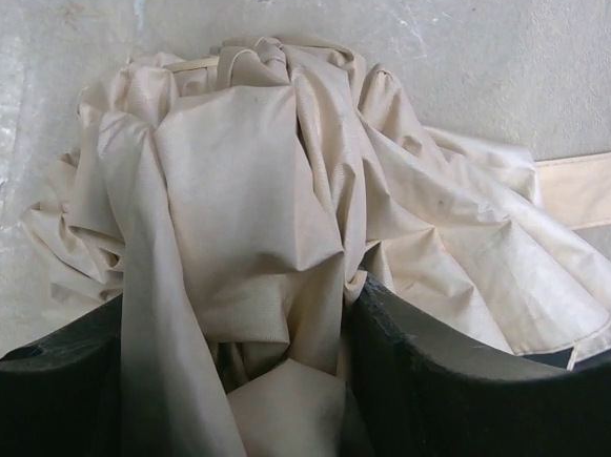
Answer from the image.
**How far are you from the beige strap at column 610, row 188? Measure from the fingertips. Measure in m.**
0.14 m away.

